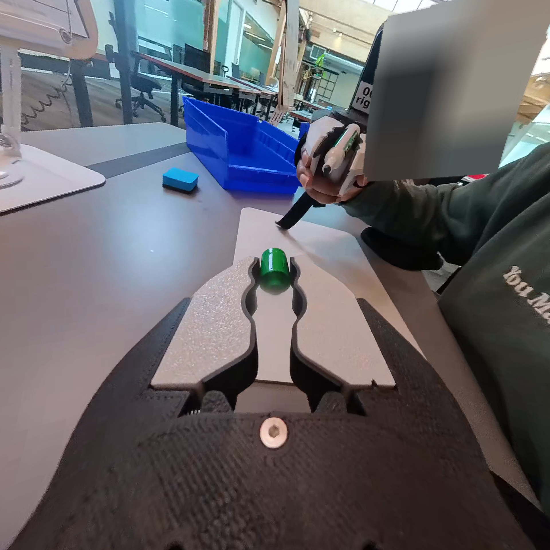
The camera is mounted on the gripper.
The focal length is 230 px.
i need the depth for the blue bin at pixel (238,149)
about 26.7 inches
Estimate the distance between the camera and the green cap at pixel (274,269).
about 4.8 inches
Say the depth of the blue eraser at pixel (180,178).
about 15.5 inches
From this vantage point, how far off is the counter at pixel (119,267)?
about 9.4 inches
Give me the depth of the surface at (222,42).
about 196.3 inches
